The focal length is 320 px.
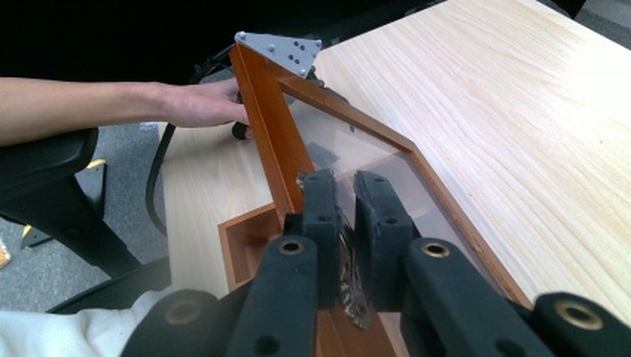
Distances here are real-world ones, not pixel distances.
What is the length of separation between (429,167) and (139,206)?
4.158 ft

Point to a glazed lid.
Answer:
[350, 142]

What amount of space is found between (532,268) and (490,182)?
9.3cm

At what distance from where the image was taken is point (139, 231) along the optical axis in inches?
47.90

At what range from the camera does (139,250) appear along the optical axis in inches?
45.99

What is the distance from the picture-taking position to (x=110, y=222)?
126.9cm

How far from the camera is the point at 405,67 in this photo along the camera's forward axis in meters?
0.46

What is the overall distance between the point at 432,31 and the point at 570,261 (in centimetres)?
36.8

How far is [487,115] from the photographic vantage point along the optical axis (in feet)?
1.26

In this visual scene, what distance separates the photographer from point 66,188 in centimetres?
39.4

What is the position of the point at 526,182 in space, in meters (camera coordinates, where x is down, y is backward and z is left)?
(0.004, -0.329, -0.216)

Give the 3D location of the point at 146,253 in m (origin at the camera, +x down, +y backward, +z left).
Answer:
(0.271, -1.154, 0.603)

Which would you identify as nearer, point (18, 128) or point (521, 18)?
point (18, 128)

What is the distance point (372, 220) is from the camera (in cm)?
8.0

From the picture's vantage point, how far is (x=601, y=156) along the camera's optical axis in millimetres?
328

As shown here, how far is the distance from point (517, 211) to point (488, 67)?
217 millimetres

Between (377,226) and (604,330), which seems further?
(377,226)

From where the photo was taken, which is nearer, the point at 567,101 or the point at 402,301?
the point at 402,301
